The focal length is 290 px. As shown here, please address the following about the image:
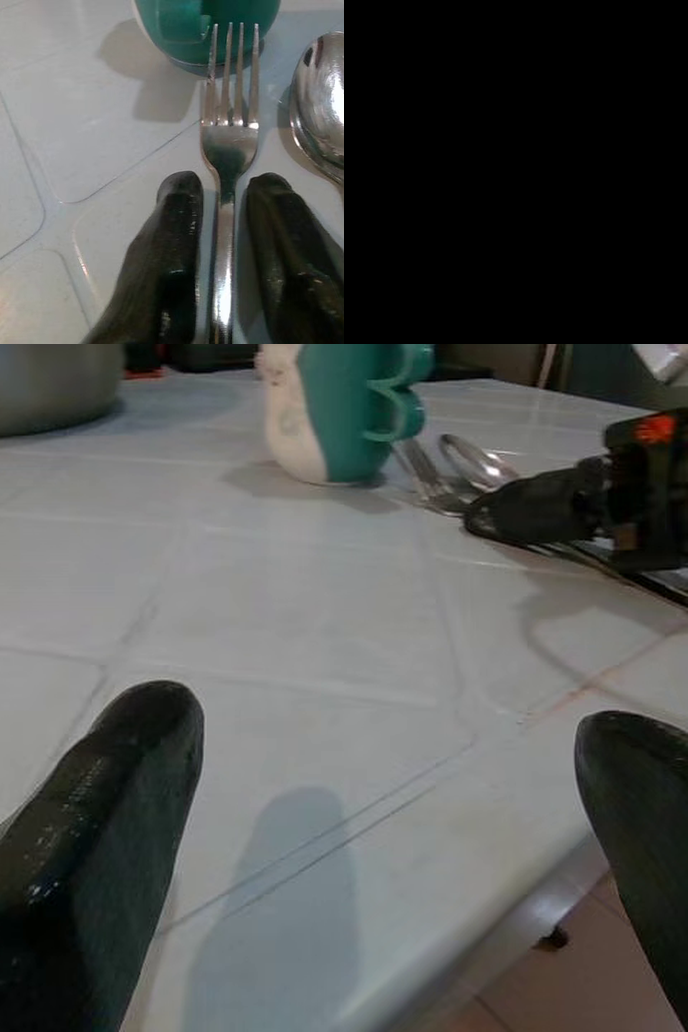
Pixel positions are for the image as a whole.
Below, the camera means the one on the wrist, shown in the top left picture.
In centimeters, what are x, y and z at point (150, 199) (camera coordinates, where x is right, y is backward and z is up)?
(-0.7, -10.3, -0.9)

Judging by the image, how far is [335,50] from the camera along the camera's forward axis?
0.350ft

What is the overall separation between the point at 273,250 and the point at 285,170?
43 mm

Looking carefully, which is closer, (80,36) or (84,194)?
(84,194)

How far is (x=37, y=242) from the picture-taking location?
0.326 feet

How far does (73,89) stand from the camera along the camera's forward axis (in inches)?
5.78

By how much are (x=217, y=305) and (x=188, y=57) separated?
0.349ft

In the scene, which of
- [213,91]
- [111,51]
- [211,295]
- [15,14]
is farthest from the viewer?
[15,14]

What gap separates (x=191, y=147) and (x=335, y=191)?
2.15 inches

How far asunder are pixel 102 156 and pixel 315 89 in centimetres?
8.6

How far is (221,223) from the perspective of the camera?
9.6 centimetres

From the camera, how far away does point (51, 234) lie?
0.330 ft

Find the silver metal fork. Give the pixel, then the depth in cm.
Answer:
(228, 137), 11.9 cm

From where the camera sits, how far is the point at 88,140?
125 mm

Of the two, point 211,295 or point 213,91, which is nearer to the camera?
point 211,295

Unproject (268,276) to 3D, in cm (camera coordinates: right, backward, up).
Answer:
(2.3, -6.9, -2.5)

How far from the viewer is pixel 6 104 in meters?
0.14

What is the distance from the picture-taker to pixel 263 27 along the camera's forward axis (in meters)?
0.13
